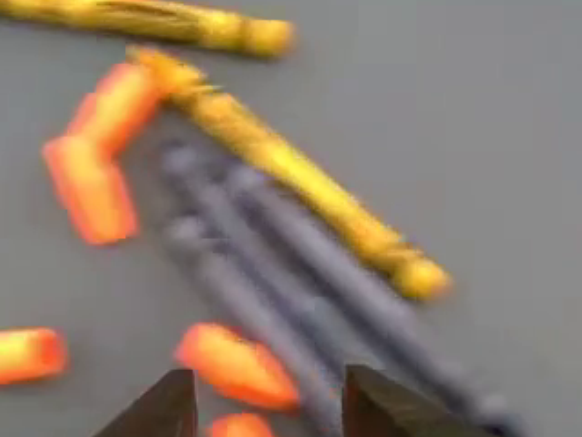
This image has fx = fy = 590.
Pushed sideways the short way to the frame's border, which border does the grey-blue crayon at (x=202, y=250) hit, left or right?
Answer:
left
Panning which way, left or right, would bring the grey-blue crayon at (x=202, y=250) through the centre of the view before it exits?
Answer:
left
